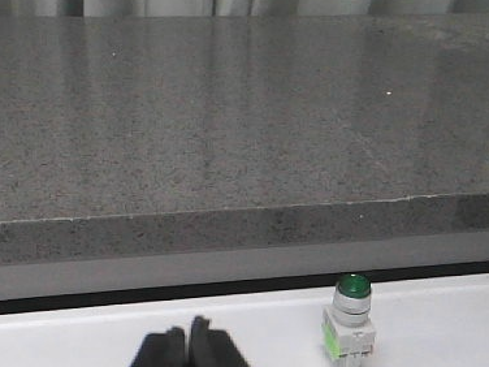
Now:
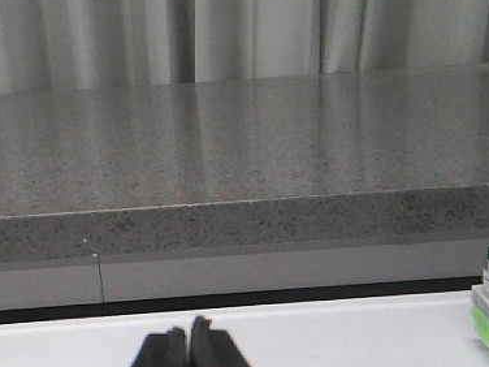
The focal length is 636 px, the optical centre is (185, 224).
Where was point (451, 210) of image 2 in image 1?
[315, 224]
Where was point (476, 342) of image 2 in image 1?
[323, 349]
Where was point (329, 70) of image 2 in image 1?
[222, 13]
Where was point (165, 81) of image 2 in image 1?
[52, 11]
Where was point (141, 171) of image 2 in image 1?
[22, 162]
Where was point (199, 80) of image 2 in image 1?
[88, 13]
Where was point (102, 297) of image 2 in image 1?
out of view
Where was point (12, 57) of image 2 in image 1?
out of view
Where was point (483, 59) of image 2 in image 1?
[369, 8]
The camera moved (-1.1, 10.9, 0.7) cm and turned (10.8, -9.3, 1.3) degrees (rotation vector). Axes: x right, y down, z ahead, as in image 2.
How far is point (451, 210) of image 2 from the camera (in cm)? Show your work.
Same point in image 1: (315, 224)
Lens distortion: small
Corrected for the turn = (315, 224) rotated by (-10.8, 9.3, -1.3) degrees = (432, 344)
Parallax in y = 344 − 210 = 134 px
Pixels from centre = 344 − 224 = 120 px
Depth = (focal length × move down − pixels from centre × move ahead) / parallax = (636 × 10.9 − 120 × 0.7) / 134 = (6932.4 − 84) / 134 = 6848.4 / 134 = 51.1 cm
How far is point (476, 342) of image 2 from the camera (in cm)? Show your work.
Same point in image 1: (323, 349)
Lens distortion: small
Corrected for the turn = (323, 349) rotated by (-10.8, 9.3, -1.3) degrees = (453, 486)
Parallax in y = 486 − 342 = 144 px
Pixels from centre = 486 − 224 = 262 px
Depth = (focal length × move down − pixels from centre × move ahead) / parallax = (636 × 10.9 − 262 × 0.7) / 144 = (6932.4 − 183.4) / 144 = 6749 / 144 = 46.9 cm
